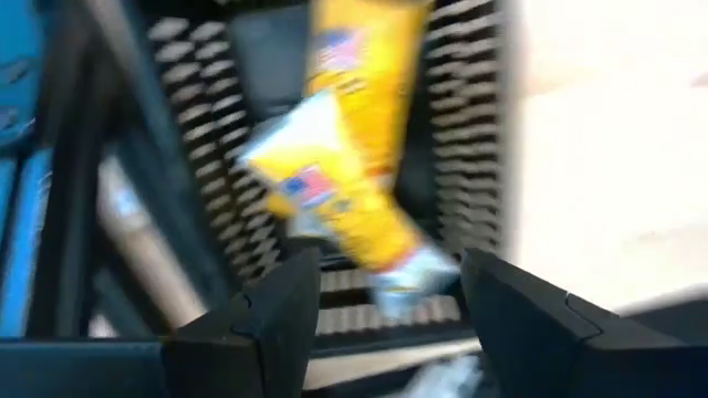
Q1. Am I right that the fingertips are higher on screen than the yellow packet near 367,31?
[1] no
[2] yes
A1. 1

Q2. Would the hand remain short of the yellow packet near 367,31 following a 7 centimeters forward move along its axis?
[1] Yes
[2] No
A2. 2

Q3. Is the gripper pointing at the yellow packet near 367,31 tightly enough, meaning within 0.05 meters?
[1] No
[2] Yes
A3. 1

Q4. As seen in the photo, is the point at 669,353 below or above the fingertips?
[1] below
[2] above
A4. 1

